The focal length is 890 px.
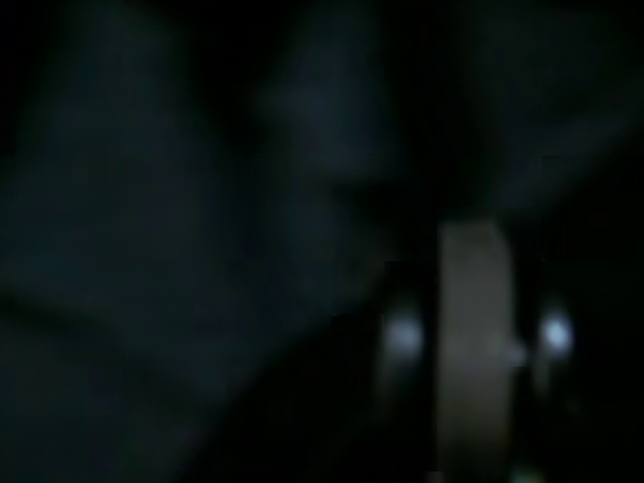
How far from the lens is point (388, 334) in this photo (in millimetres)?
95

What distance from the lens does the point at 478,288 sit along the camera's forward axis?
0.098 meters

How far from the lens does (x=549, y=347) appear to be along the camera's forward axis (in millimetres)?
94

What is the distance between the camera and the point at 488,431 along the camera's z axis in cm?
9.4

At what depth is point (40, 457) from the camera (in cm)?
16.4

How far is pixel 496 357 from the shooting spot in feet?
0.310
